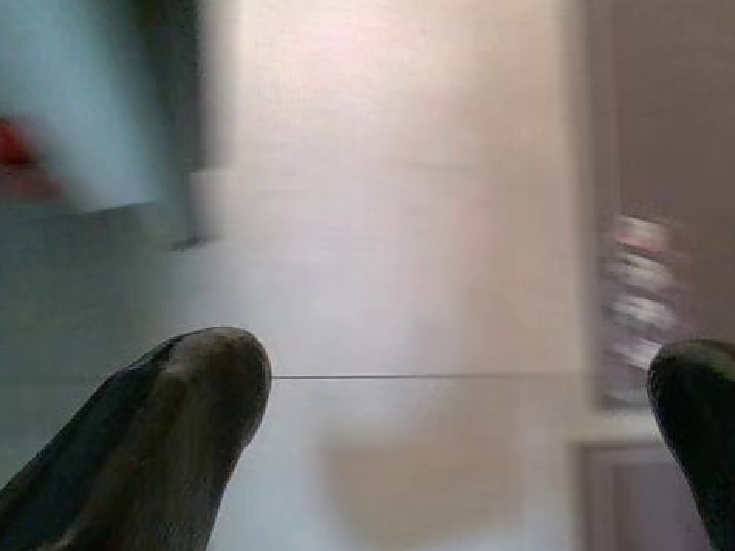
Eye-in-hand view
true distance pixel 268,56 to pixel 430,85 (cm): 20.6
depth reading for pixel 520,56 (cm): 82.8
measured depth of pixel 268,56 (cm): 72.6
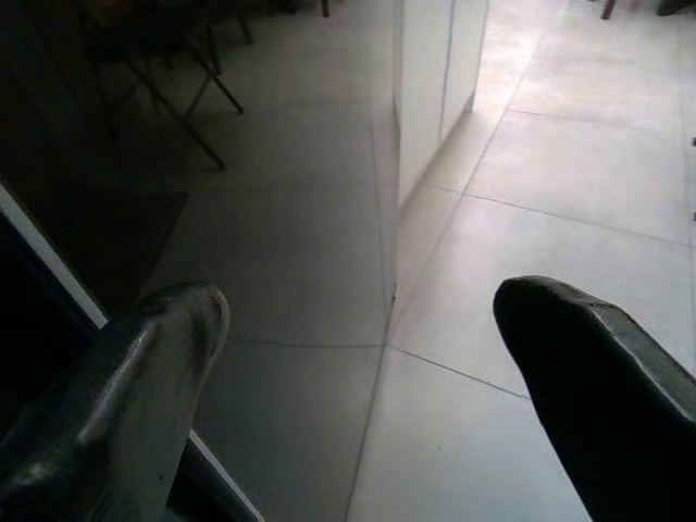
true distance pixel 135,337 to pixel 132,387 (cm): 0.9
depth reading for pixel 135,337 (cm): 7.0
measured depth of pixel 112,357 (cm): 6.7
